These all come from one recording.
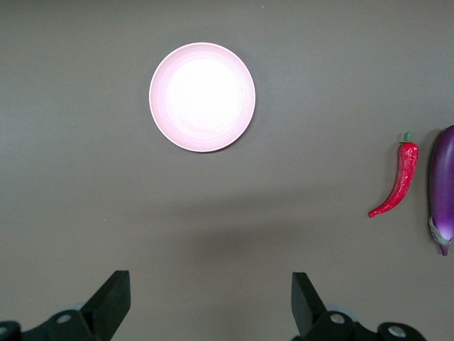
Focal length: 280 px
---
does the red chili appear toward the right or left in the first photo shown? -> Right.
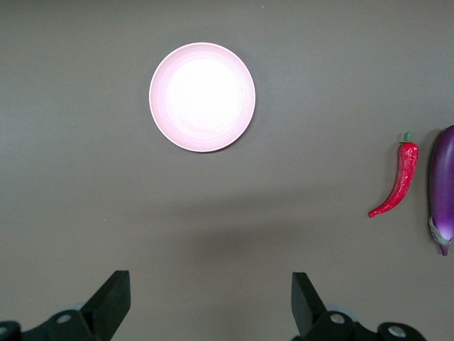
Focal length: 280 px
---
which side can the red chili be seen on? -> Right.
